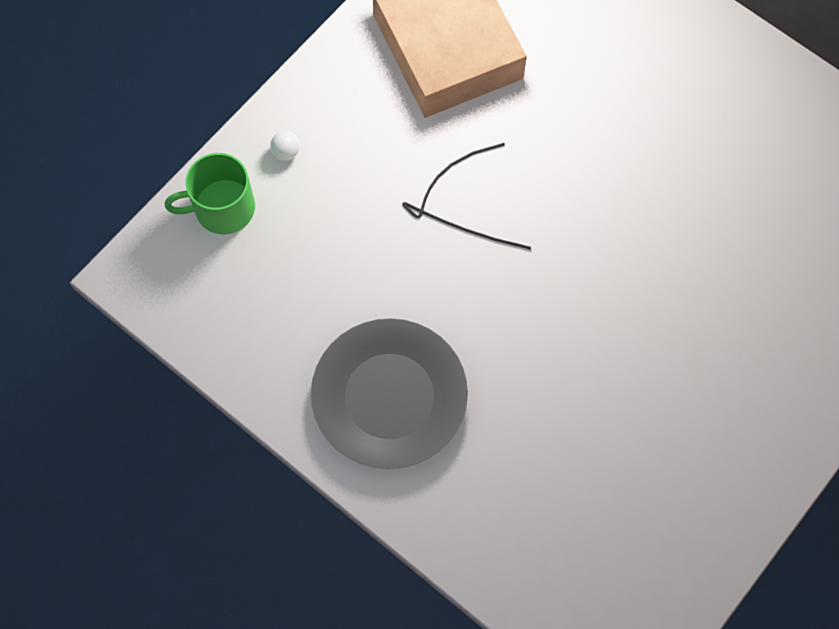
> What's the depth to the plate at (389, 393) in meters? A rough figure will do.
The estimated depth of the plate at (389, 393) from the camera is 1.9 m.
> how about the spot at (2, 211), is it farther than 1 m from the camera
yes
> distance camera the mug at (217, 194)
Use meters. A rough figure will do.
The mug at (217, 194) lies at roughly 2.0 m from the camera.
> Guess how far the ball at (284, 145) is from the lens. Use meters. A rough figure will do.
From the lens, the ball at (284, 145) is about 2.0 m away.
